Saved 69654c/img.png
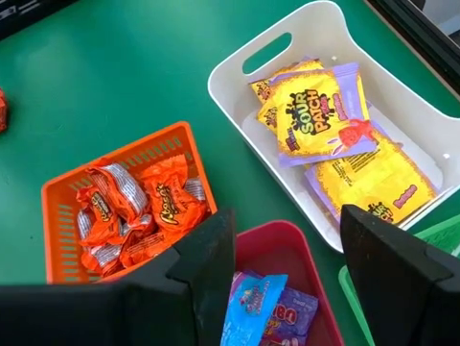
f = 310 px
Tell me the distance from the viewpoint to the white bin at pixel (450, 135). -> approximately 221 mm
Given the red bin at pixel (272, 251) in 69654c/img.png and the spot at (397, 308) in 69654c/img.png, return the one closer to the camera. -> the spot at (397, 308) in 69654c/img.png
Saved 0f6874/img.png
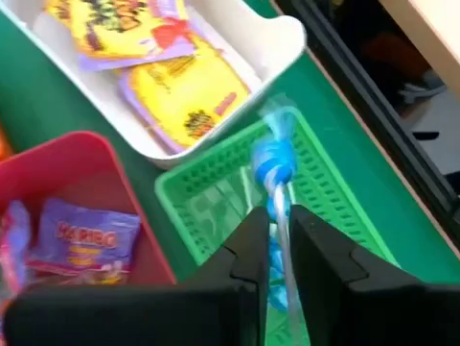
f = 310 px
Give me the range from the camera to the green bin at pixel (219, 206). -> approximately 254 mm
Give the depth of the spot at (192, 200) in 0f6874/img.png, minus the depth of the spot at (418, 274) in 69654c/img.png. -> 193 mm
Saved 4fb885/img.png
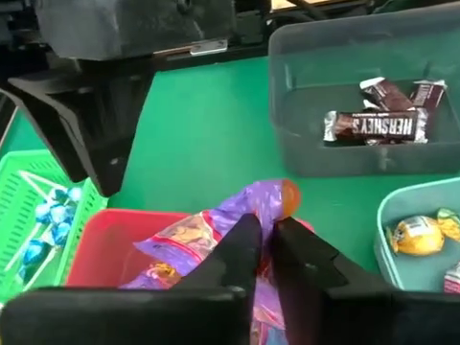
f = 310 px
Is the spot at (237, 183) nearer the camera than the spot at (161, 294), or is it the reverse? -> the spot at (161, 294)
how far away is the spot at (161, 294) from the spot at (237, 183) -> approximately 288 mm
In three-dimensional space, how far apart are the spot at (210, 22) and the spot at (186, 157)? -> approximately 260 mm
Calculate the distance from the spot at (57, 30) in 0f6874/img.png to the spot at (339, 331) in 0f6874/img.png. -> approximately 306 mm
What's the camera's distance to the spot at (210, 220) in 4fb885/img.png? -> approximately 117 mm
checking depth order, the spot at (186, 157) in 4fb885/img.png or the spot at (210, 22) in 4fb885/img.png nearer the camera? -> the spot at (210, 22) in 4fb885/img.png
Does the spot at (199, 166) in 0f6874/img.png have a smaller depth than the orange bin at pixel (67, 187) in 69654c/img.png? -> yep
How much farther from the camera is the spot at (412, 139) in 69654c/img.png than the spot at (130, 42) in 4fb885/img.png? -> 176 mm
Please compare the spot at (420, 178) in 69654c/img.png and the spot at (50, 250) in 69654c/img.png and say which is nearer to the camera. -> the spot at (420, 178) in 69654c/img.png
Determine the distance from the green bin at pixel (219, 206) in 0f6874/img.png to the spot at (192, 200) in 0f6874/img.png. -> approximately 23 mm
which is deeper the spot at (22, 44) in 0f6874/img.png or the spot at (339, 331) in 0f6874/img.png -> the spot at (22, 44) in 0f6874/img.png
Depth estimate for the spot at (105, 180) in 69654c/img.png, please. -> approximately 289 mm
